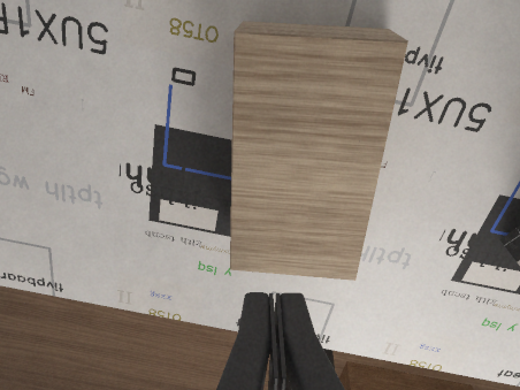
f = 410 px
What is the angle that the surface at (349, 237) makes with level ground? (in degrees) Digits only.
0
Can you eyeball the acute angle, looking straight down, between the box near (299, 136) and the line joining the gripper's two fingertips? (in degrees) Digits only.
88
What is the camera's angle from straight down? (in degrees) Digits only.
29
